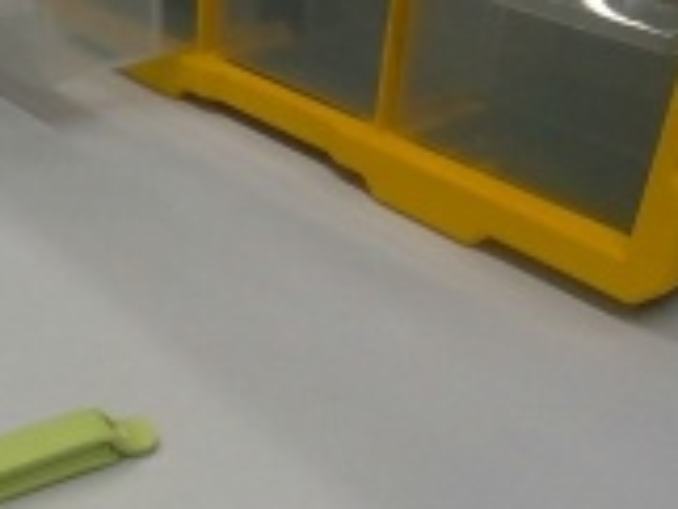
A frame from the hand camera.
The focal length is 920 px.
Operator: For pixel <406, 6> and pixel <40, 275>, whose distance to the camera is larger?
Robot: pixel <406, 6>
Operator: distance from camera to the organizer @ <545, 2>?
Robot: 30.6 cm
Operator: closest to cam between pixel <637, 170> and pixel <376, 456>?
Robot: pixel <376, 456>
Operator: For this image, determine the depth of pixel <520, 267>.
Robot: 34.8 cm
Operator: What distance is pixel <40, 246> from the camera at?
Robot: 33.2 cm
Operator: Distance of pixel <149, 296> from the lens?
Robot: 30.9 cm
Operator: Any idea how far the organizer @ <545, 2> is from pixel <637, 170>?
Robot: 6.3 cm
